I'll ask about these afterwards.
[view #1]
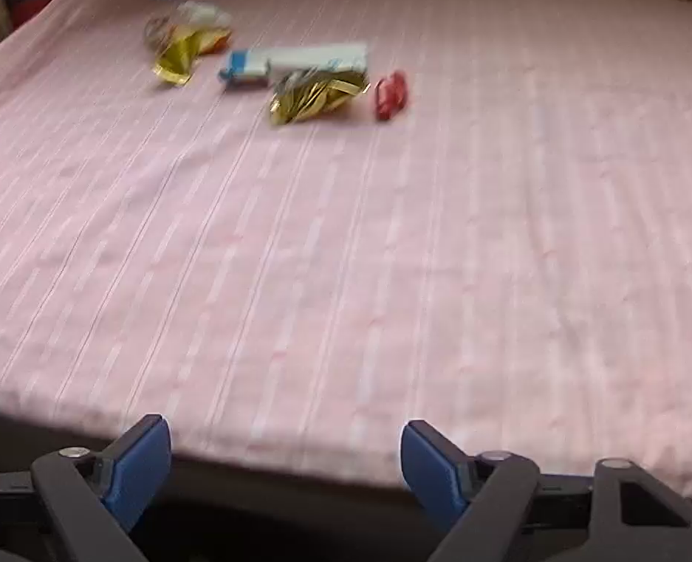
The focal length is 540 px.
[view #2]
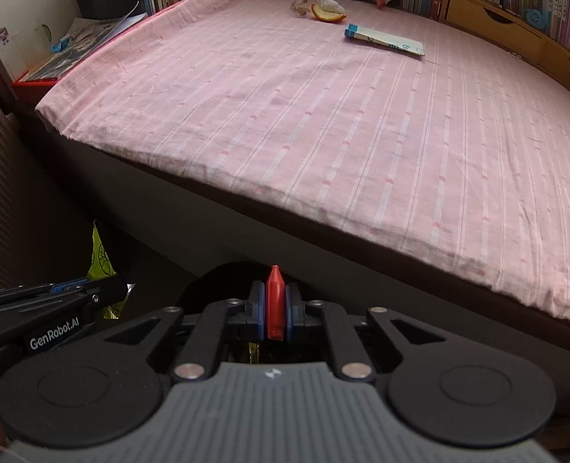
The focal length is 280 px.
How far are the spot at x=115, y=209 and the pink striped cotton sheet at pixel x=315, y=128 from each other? 65.5 centimeters
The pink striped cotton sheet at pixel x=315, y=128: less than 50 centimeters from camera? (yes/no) Yes
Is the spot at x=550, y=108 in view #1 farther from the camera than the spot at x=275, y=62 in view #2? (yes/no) Yes
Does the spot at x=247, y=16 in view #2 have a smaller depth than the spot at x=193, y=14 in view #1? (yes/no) Yes
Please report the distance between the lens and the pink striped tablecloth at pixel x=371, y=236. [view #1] 30.3 centimeters
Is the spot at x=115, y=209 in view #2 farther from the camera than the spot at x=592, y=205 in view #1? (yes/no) Yes
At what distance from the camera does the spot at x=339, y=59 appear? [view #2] 30.3 centimeters
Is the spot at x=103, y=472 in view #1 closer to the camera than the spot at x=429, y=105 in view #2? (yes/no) Yes
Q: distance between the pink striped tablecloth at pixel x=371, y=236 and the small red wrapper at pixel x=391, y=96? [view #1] 13.2 centimeters
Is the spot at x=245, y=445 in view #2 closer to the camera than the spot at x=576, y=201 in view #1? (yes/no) Yes
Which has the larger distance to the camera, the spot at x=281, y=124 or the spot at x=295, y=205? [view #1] The spot at x=281, y=124
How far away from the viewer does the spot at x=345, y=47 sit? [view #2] 32.0 centimeters
